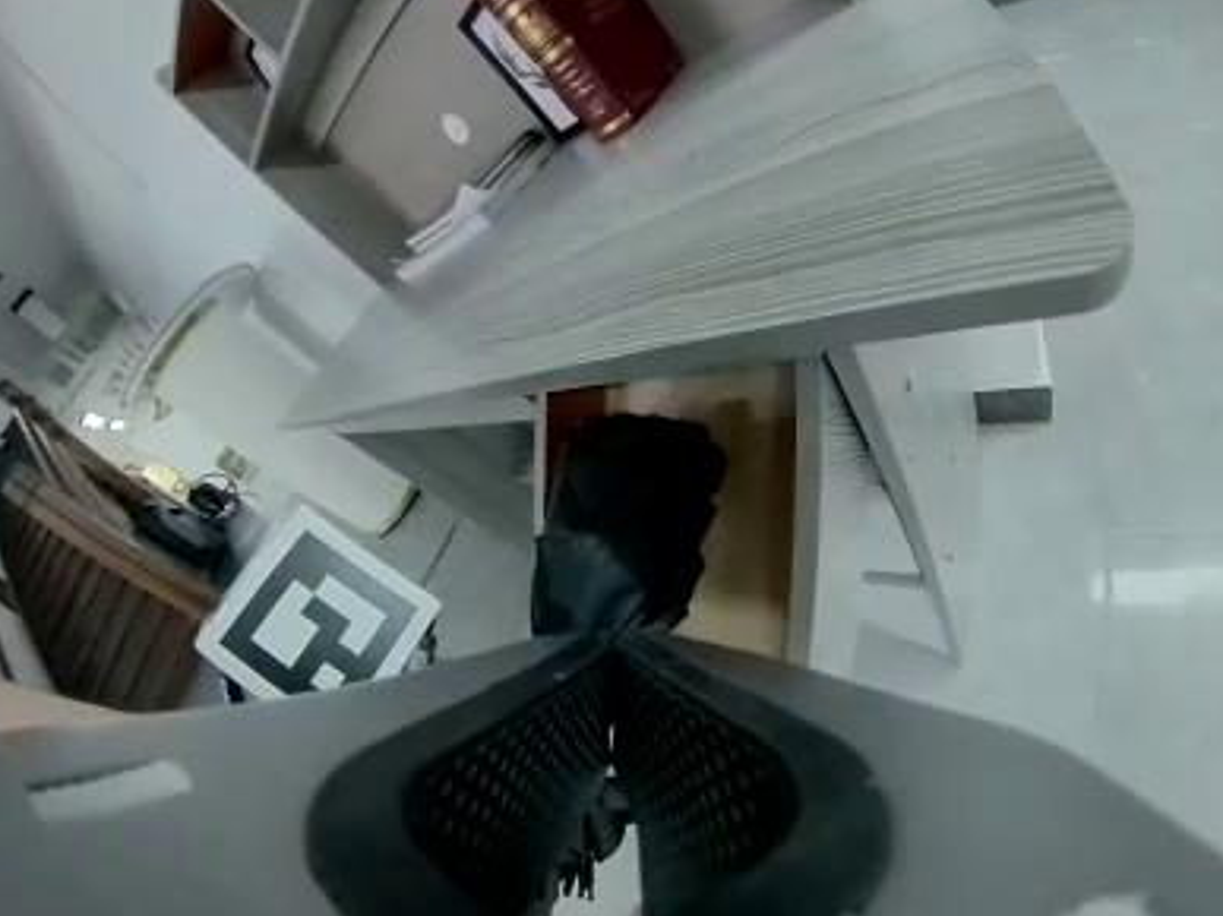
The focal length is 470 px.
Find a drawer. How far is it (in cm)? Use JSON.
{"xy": [750, 510], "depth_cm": 24.5}
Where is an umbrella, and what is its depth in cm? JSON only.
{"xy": [636, 510], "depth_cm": 22.9}
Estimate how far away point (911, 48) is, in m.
0.164
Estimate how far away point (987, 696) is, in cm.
53.2
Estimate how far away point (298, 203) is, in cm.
75.9
